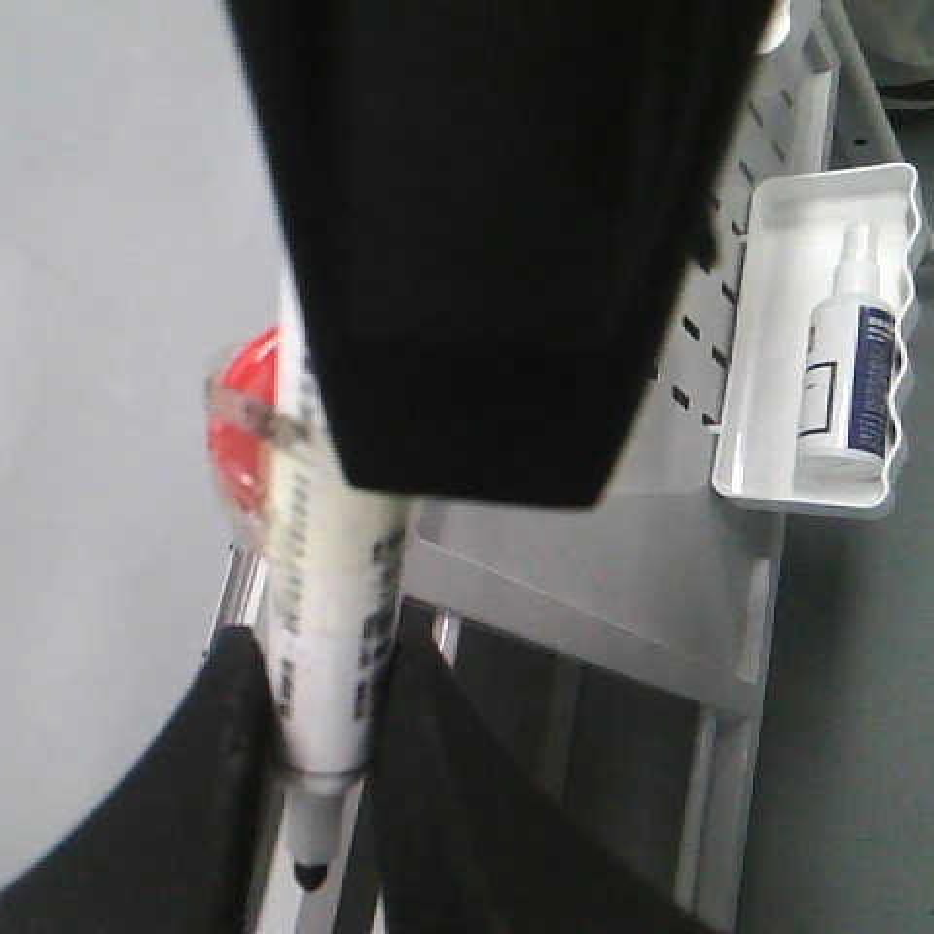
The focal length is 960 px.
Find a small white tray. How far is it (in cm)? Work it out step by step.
Pixel: (763, 458)
Edges: (801, 513), (839, 171)
Apparent size = sqrt((839 - 801)**2 + (513 - 171)**2) = 344 px
True size ~ 19.5 cm
Distance = focal length * true size / apparent size = 960 * 19.5 / 344 = 54.4 cm
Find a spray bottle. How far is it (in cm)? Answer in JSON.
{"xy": [843, 370], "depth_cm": 48.6}
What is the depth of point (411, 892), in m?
0.084
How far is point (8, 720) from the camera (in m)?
0.237
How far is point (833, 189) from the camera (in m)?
0.543
